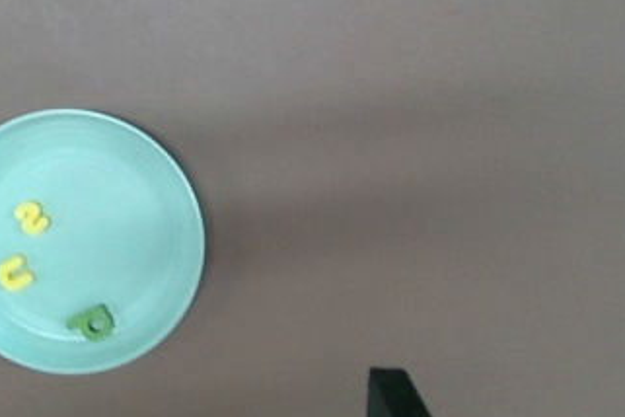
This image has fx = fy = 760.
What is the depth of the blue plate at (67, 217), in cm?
57.2
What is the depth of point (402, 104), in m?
0.57
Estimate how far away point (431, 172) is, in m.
0.57
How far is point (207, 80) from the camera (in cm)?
56.7
